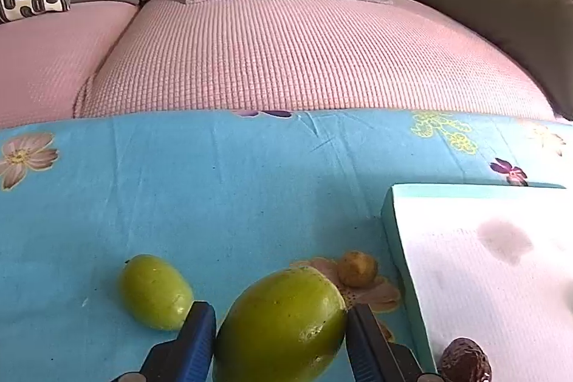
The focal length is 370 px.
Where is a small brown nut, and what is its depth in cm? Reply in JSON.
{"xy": [355, 268], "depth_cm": 23.4}
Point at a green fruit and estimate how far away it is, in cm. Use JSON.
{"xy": [281, 331], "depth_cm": 10.9}
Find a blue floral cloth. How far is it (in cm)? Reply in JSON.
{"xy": [14, 230], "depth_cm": 24.6}
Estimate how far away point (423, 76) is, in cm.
45.7
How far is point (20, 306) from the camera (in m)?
0.21
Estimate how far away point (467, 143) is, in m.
0.36
